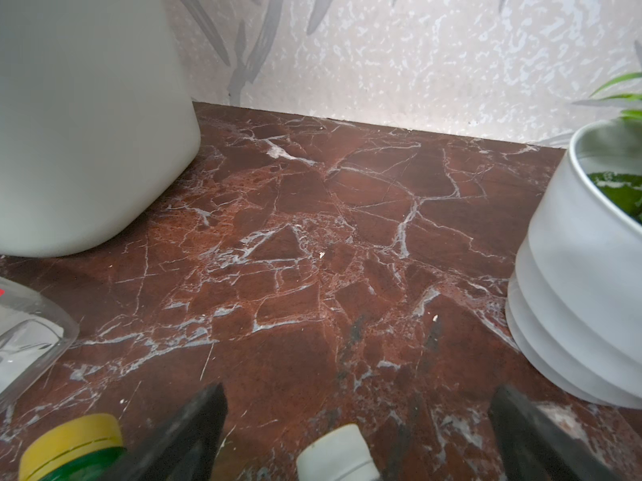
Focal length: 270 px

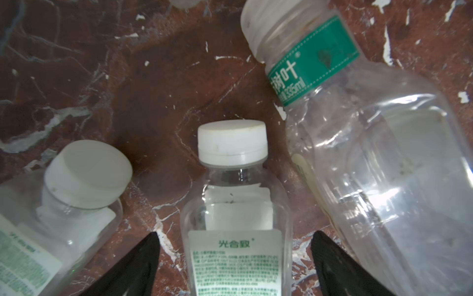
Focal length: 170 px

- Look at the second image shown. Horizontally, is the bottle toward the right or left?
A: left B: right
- A: left
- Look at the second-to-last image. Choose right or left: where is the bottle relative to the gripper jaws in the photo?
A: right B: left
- B: left
